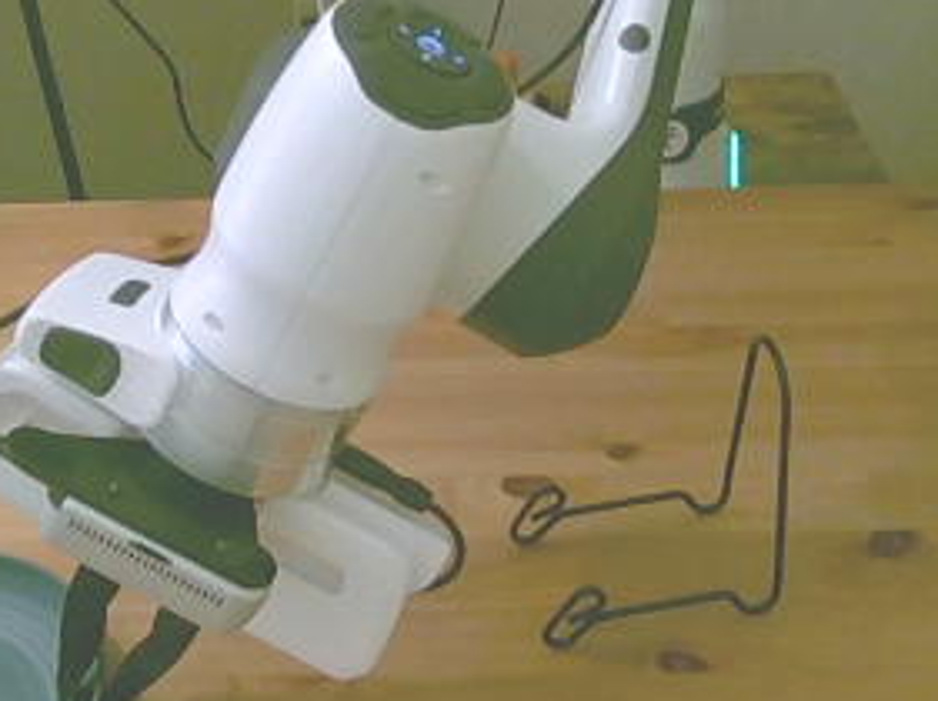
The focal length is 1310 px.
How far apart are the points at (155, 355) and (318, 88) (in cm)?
11.9
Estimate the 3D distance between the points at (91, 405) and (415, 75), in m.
0.182
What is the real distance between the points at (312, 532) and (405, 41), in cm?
19.6
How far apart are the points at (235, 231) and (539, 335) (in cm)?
14.6
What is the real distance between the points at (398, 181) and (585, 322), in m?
0.141
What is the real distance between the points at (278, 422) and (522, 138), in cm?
15.2
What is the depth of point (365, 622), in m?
0.523
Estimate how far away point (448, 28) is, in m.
0.459
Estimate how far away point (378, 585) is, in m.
0.514
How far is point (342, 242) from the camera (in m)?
0.432
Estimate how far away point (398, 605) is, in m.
0.517
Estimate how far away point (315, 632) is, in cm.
52.9
